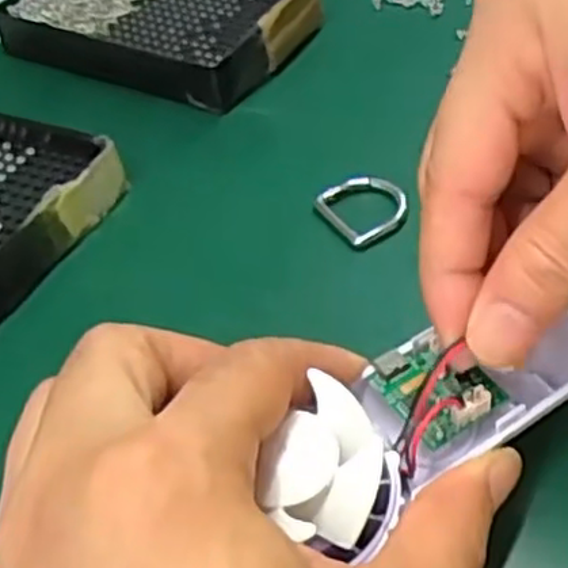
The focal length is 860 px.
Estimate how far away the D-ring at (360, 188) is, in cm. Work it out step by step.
Opposite edges: (336, 184), (388, 237)
True span ≈ 2.9 cm
Span in pixels = sqrt((388 - 336)^2 + (237 - 184)^2) = 74 px
Distance from the camera = focal length * true span / span in pixels = 860 * 2.9 / 74 = 33.7 cm
